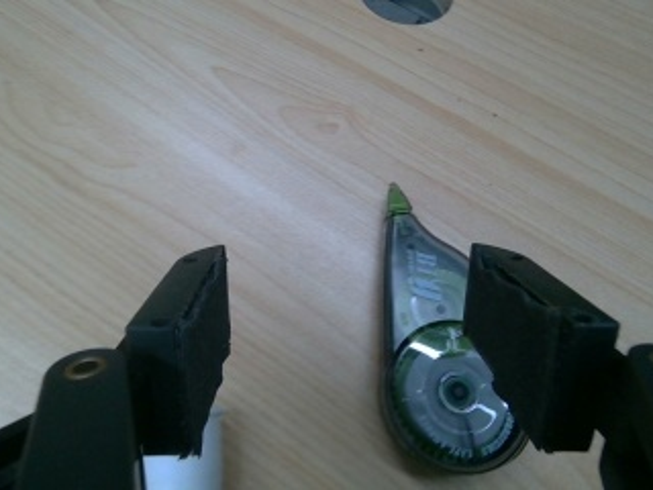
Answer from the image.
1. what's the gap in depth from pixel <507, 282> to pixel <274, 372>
2.8 in
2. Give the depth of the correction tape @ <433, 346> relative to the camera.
5.8 in
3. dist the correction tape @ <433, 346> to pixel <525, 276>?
2.8 in
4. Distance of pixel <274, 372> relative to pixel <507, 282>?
3.8 in
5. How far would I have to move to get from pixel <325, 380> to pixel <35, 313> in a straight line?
4.2 in
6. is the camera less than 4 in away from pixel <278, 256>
no
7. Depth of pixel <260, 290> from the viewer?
6.5 in
